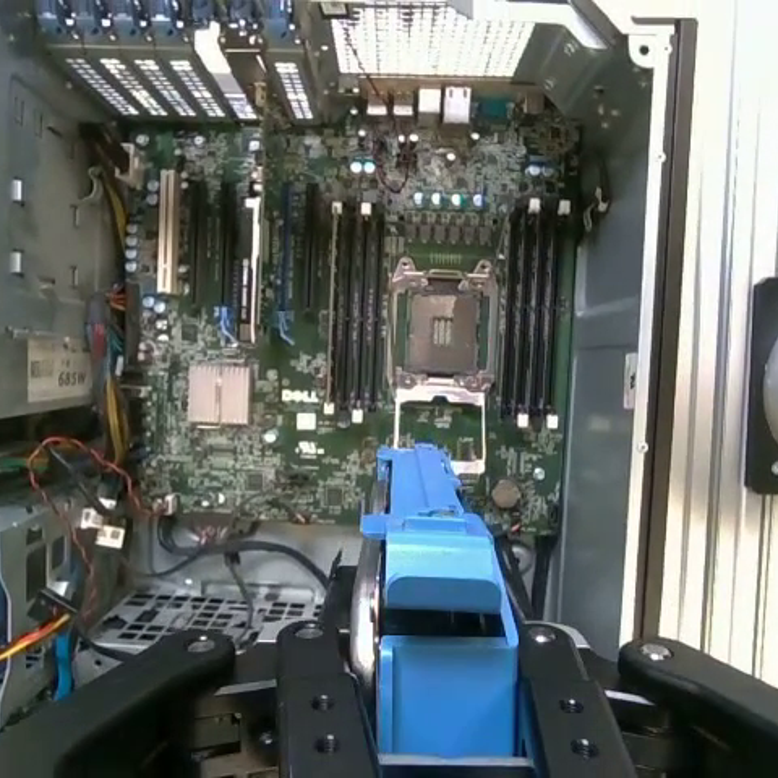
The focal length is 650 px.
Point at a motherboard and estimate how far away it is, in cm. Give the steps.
Location: (347, 290)
Opposite edges: (126, 308), (569, 320)
Size in the image = √((569 − 126)² + (320 − 308)²) = 443 px
Actual size ≈ 31.8 cm
Distance from the camera = focal length × actual size ÷ size in the image = 650 × 31.8 ÷ 443 = 46.7 cm
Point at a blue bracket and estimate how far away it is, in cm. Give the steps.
Location: (448, 688)
Opposite edges: (382, 606), (507, 597)
Size in the image = √((507 − 382)² + (606 − 597)²) = 125 px
Actual size ≈ 2.1 cm
Distance from the camera = focal length × actual size ÷ size in the image = 650 × 2.1 ÷ 125 = 10.9 cm
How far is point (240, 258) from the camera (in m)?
0.47
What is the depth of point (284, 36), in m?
0.35
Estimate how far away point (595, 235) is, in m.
0.43
